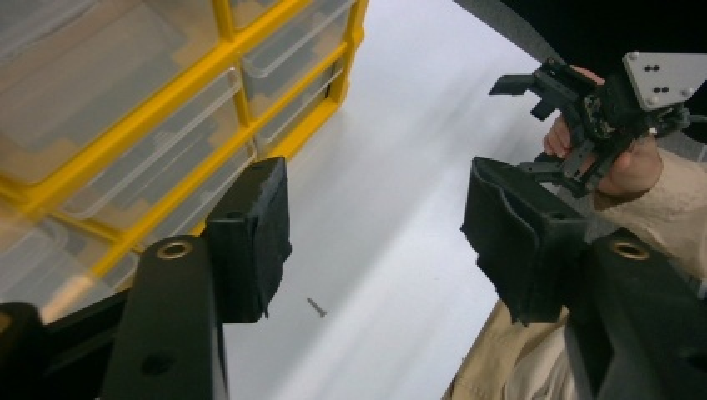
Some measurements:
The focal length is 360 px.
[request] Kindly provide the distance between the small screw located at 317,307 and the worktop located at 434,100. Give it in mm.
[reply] 294 millimeters
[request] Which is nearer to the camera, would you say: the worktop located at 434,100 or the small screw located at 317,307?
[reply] the small screw
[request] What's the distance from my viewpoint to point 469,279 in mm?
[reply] 405 millimeters
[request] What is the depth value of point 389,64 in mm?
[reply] 473 millimeters
